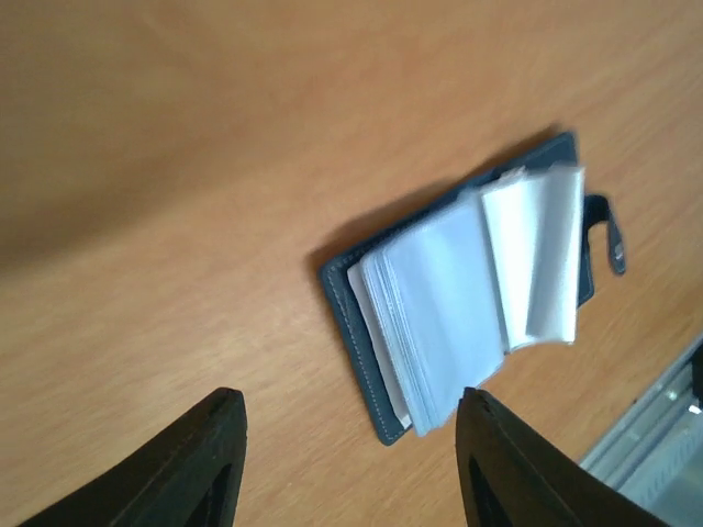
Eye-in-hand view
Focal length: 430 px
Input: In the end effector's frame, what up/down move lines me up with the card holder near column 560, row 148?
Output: 0.028 m up
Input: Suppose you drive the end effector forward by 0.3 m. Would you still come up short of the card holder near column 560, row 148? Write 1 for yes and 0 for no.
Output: 0
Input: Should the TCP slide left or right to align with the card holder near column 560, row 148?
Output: right
